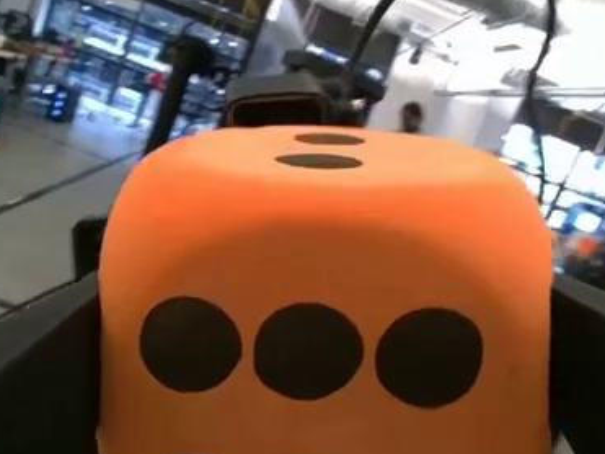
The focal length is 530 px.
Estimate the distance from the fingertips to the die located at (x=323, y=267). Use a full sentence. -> The straight-line distance between the gripper tips and the die located at (x=323, y=267) is 3.4 centimeters.
